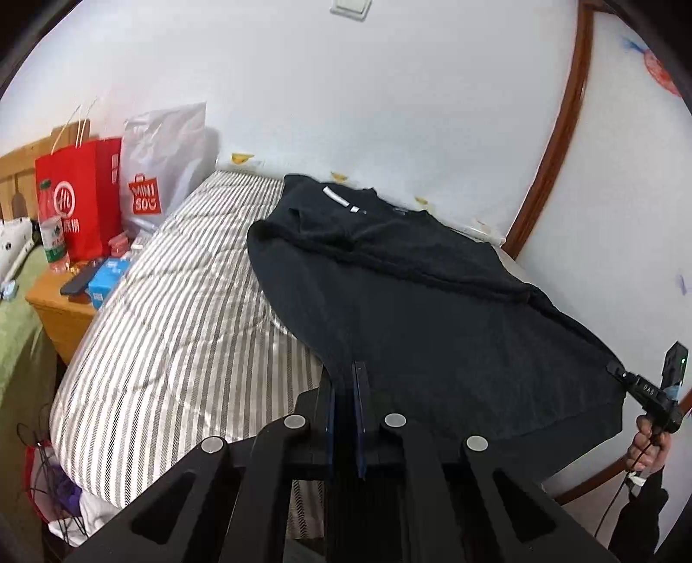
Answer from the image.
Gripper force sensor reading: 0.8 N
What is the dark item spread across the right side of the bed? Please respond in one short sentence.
It is a black garment.
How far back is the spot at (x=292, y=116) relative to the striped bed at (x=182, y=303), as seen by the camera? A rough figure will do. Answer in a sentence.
The spot at (x=292, y=116) is farther by 31 centimetres.
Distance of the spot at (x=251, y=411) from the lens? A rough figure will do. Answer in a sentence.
It's roughly 16 centimetres from the lens.
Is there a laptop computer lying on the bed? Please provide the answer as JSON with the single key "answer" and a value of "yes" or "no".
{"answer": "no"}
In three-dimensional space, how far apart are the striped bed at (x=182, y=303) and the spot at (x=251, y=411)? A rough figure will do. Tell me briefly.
12 centimetres or so.
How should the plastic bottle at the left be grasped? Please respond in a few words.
Gently, around its middle, kept upright.
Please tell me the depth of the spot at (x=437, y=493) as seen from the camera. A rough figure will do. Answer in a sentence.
That's 5 centimetres.
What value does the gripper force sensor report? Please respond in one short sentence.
The gripper force sensor reports 0.8 N.
